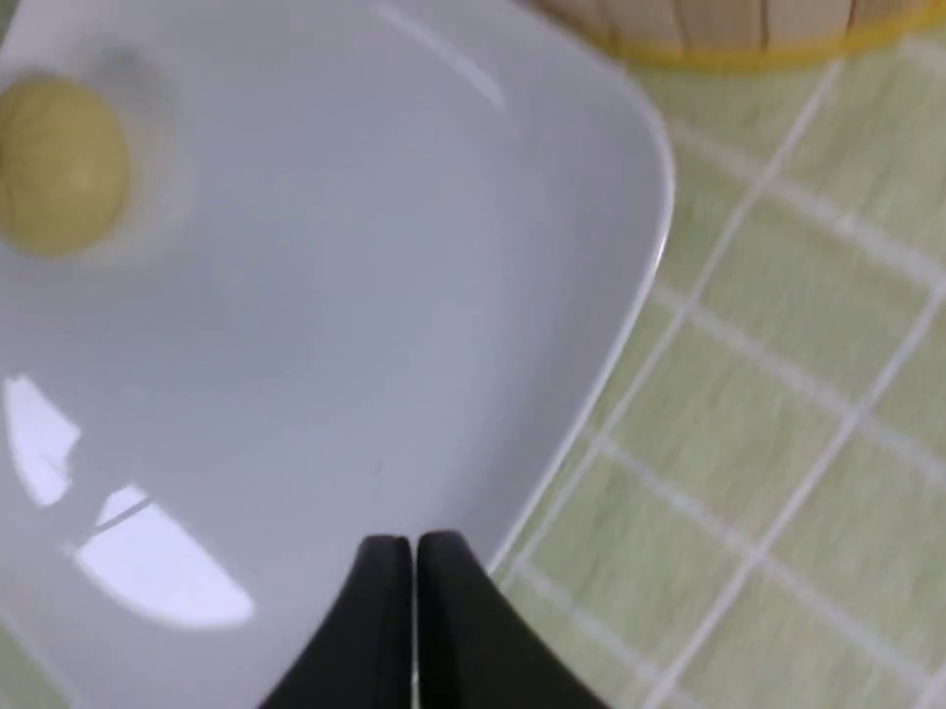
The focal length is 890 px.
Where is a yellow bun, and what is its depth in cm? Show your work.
Position in the image: (49, 151)
Edge pixels: (17, 246), (83, 85)
Apparent span = √((83 − 17)² + (246 − 85)²) = 174 px
Physical span ≈ 5.8 cm
Depth = focal length × physical span ÷ apparent span = 890 × 5.8 ÷ 174 = 29.7 cm
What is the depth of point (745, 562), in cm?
23.8
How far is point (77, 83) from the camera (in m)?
0.33
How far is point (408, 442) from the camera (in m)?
0.27
